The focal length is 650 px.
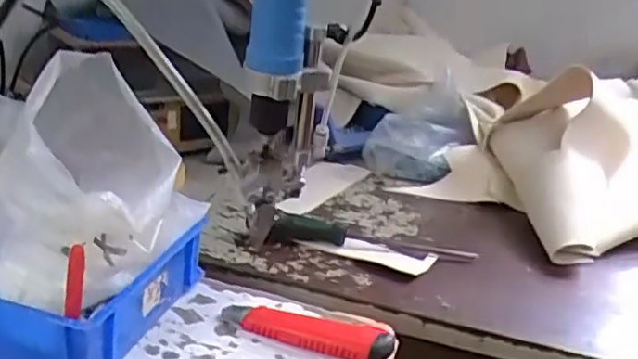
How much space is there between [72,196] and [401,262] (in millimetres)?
369

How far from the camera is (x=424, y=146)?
89.1 centimetres

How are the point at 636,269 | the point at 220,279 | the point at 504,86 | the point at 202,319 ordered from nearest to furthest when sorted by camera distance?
the point at 202,319 → the point at 220,279 → the point at 636,269 → the point at 504,86

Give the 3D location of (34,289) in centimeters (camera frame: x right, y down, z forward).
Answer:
(-21.0, 8.1, 47.6)

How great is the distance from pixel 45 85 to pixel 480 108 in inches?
26.69

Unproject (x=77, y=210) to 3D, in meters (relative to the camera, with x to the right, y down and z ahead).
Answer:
(-0.161, 0.020, 0.430)

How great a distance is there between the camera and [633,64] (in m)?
1.357

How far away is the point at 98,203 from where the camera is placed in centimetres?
43.8

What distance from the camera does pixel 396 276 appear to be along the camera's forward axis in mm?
664

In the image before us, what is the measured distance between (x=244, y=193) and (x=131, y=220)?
0.082m

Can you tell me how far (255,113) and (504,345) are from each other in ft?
1.076

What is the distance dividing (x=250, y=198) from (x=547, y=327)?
32.5 centimetres

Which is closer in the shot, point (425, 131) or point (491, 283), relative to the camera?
point (491, 283)

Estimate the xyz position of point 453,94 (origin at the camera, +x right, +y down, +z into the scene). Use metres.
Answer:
(0.189, -0.120, 0.919)

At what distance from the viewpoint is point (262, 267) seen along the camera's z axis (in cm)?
66.1

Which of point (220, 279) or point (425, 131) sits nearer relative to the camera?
point (220, 279)

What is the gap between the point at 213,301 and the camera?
581 millimetres

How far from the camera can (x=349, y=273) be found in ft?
2.198

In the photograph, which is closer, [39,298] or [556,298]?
[39,298]

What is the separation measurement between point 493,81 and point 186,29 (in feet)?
1.631

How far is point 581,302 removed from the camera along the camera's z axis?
0.674 meters

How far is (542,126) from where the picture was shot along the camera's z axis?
939 mm

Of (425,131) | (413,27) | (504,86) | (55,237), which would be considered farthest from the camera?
(413,27)
